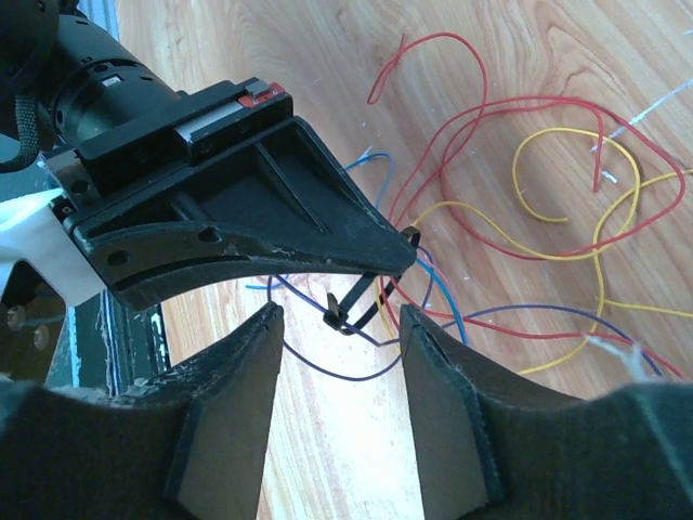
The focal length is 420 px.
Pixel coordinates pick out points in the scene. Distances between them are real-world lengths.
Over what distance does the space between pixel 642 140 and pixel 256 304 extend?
0.277 m

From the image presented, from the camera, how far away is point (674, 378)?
205mm

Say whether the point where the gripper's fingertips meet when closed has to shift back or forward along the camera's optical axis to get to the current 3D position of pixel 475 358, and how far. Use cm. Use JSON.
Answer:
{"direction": "back", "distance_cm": 5.4}

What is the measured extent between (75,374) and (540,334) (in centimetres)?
43.0

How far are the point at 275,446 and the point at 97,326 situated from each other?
0.243 m

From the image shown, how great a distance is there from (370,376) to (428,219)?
111mm

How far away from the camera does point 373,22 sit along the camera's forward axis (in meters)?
0.342

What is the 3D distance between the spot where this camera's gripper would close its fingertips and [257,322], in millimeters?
32

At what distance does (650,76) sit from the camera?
0.784 ft

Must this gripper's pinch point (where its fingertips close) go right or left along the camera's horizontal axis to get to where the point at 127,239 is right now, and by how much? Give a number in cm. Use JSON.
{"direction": "left", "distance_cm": 6.8}

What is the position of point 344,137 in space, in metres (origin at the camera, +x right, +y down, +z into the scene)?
(0.001, -0.094, 0.329)

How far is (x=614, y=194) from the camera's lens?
0.234 metres

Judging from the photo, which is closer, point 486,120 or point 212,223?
point 212,223

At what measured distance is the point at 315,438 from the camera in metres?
0.285

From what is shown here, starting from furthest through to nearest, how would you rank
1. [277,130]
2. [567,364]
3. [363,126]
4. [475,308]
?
[363,126]
[475,308]
[567,364]
[277,130]

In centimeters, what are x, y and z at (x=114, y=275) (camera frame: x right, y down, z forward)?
(-8.4, 0.7, 15.3)

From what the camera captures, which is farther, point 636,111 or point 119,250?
point 636,111

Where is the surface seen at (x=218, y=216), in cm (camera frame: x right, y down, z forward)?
(-4.9, -1.6, 16.5)

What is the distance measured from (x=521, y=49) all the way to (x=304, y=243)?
220mm

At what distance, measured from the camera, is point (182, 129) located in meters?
0.157

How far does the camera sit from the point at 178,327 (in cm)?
36.7

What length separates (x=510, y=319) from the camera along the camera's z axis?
0.804 feet

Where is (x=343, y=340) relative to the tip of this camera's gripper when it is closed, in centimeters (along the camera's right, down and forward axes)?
(0.7, 3.8, 14.2)

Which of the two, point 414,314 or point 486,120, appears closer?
point 414,314

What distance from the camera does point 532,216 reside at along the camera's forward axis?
252 mm

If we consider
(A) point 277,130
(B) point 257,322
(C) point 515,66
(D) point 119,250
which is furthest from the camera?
(C) point 515,66

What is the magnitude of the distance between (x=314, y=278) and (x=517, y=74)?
0.196 m
